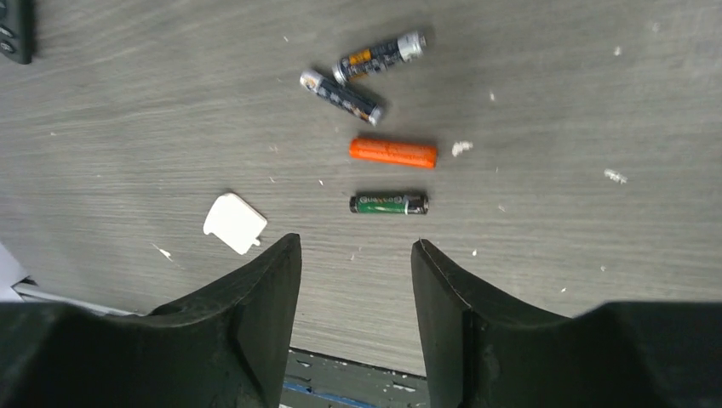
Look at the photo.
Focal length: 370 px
Prompt: How far in front of the tool tip does the orange battery located at 367,149 sit along the approach axis, ignoring sideways offset? No need to be exact. Use a full sentence.
Response: Moving straight along its axis, the tool tip reaches the level of the orange battery located at 367,149 after 5 centimeters.

Prompt: Exercise: find the lateral displacement from the fingertips to the black remote located at 21,30. No need to be exact. Use a full sentence.
Response: To be in line with the black remote located at 21,30, the fingertips should slide 21 centimeters left.

Prompt: Is the green battery located at 392,203 positioned to the left or right of the gripper in this frame? Use a full sentence.
Response: Relative to the end effector, the green battery located at 392,203 falls on the right.

